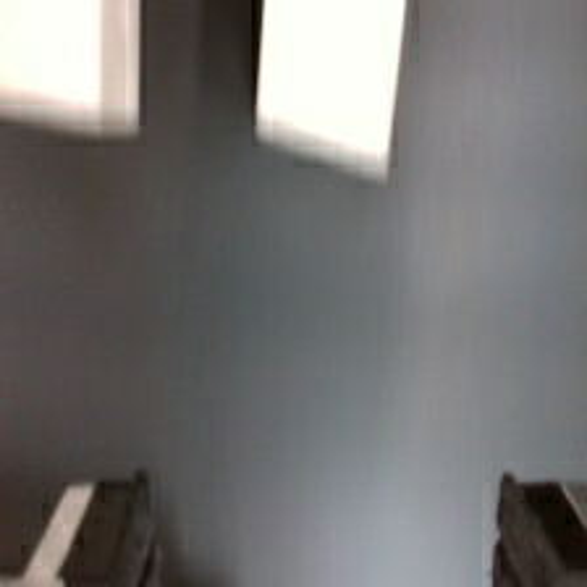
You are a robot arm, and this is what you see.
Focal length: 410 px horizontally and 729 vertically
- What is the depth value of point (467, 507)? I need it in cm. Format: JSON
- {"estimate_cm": 14.4}
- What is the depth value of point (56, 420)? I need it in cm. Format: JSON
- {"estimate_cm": 12.2}
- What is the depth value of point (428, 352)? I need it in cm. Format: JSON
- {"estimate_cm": 13.6}
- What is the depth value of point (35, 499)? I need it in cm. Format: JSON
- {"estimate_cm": 12.4}
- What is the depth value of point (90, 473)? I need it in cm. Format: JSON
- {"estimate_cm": 12.4}
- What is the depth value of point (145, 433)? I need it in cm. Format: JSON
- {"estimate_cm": 12.5}
